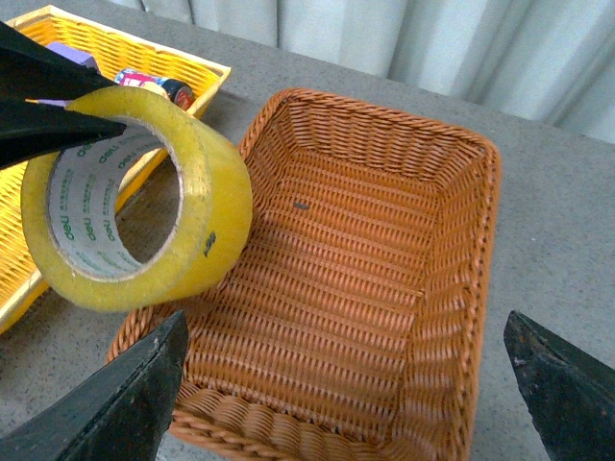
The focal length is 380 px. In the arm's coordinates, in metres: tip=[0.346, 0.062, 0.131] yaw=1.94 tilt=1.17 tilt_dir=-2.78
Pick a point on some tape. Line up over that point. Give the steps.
Tape: pixel (207, 206)
Where the gripper would land: (311, 440)
Error right in the picture ≈ -0.053 m
Error up in the picture ≈ 0.070 m
Picture right, in the arm's axes = (cos(yaw), sin(yaw)) = (cos(1.94), sin(1.94)) = (-0.361, 0.933)
Picture up, in the arm's axes = (-sin(yaw), cos(yaw)) = (-0.933, -0.361)
Move = error right * picture right + error up * picture up = -0.053 * (-0.361, 0.933) + 0.070 * (-0.933, -0.361) = (-0.046, -0.075) m
Target = tip + move = (0.346, 0.062) + (-0.046, -0.075) = (0.300, -0.013) m
Length of the move = sqrt((-0.046)^2 + (-0.075)^2) = 0.088 m
Lined up before moving (within 0.02 m)? 0.088 >= 0.02, so no
